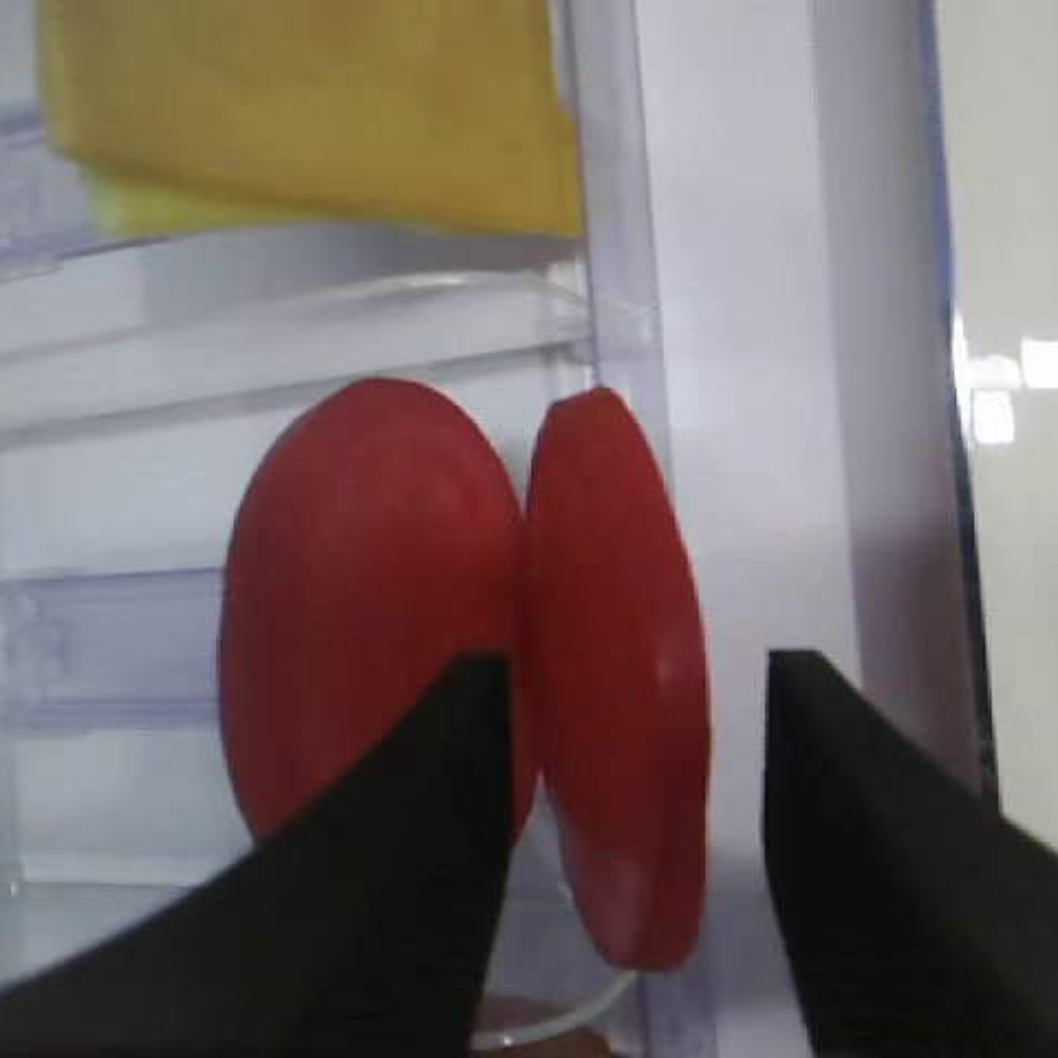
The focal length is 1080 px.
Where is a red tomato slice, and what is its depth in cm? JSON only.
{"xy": [616, 651], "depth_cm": 13.5}
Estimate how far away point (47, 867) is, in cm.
25.8
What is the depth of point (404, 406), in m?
0.17
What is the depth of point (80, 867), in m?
0.25
